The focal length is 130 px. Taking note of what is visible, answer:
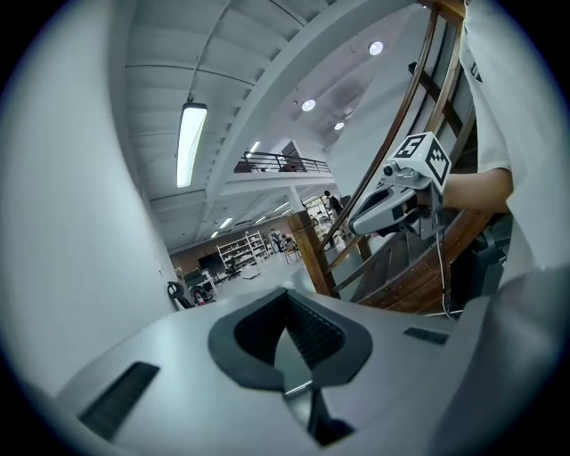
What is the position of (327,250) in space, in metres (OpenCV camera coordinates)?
(1.345, 0.805, 4.092)

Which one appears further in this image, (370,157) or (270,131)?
(270,131)

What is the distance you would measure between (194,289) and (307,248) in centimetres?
298.0

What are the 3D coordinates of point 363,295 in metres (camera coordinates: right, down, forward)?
(0.813, 0.722, 1.173)

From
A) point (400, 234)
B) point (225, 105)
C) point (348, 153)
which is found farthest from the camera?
point (348, 153)

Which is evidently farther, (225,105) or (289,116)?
(289,116)

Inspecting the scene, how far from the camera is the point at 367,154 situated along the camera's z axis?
165.7cm

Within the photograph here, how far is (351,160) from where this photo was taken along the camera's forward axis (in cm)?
189.8

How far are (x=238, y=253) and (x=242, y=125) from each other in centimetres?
534.8

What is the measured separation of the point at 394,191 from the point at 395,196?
0.014 m

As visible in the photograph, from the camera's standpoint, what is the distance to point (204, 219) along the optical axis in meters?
3.698

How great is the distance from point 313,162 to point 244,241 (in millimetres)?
5071

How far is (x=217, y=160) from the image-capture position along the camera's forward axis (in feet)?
5.808

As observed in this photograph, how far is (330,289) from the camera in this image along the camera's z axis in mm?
1146

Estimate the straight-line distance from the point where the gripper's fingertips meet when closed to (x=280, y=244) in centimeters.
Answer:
610.2

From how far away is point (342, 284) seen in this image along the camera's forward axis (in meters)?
1.076

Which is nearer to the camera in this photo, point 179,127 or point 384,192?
point 384,192

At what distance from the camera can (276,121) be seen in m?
4.643

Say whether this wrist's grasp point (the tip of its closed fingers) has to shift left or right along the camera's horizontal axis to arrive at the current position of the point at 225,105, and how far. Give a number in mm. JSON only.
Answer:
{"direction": "left", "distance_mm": 609}

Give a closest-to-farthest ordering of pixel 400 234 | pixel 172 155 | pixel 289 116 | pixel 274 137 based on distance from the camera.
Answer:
1. pixel 400 234
2. pixel 172 155
3. pixel 289 116
4. pixel 274 137

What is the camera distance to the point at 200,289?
2.586m

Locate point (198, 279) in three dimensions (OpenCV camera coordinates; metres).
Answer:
(-3.179, 1.984, 4.236)

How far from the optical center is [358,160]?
179.9 cm

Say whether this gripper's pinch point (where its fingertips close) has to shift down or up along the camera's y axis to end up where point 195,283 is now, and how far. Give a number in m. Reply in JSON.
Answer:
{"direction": "down", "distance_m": 2.068}

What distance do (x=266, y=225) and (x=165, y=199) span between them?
15.027 feet

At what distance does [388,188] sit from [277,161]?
192.88 inches

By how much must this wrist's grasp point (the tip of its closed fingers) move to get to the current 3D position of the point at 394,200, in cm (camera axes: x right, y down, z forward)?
(14.9, -8.8, 4.8)
